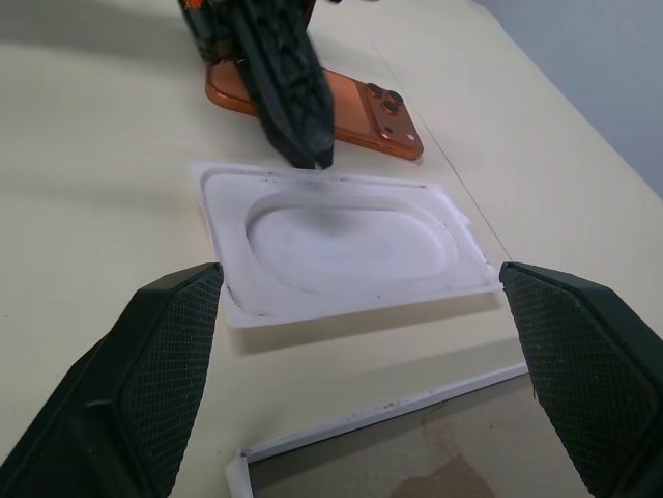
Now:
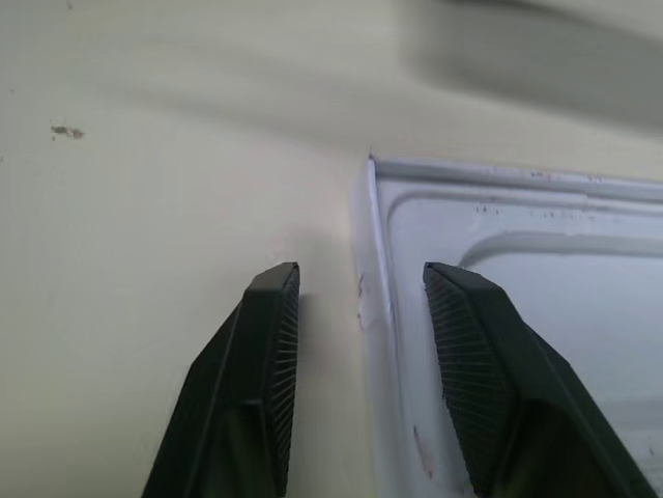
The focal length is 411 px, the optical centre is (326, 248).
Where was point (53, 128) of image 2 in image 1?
out of view
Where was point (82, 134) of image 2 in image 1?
out of view
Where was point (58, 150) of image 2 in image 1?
out of view
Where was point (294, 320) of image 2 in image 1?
on the gripper
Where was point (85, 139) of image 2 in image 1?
out of view
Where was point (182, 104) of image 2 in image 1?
out of view
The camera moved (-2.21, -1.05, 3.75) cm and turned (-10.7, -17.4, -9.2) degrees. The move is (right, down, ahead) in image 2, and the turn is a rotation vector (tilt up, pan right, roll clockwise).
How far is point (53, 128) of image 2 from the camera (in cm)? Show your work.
In image 1: out of view, so can't triangulate
Depth by eye ≈ 11.9 cm
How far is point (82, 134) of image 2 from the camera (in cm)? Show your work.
In image 1: out of view, so can't triangulate
Depth by eye ≈ 12.0 cm
